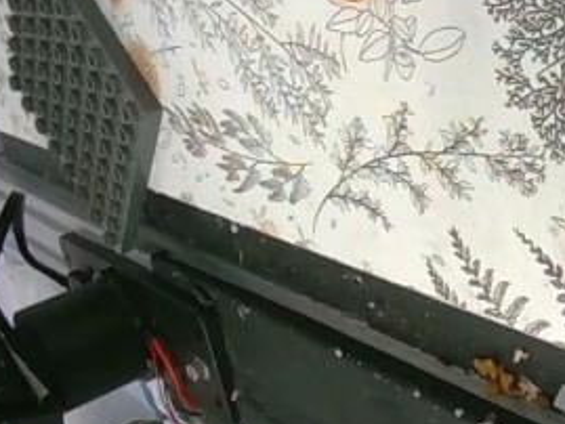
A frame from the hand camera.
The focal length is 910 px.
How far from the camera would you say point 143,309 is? approx. 20.4 inches
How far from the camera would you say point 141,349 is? approx. 20.6 inches
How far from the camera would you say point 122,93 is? approx. 17.2 inches
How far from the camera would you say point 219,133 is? approx. 15.3 inches
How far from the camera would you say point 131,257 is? approx. 21.3 inches
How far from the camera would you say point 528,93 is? approx. 9.1 inches
